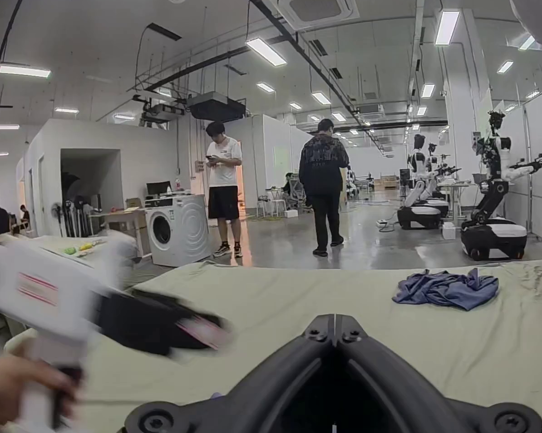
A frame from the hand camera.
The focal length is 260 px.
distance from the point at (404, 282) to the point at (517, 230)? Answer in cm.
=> About 205.0 cm.
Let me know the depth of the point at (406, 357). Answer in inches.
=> Estimated at 18.4 in.
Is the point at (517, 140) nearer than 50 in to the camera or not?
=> no
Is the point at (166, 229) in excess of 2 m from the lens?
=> yes
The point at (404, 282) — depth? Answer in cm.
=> 81.8 cm.
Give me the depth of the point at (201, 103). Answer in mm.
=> Approximately 6697 mm.
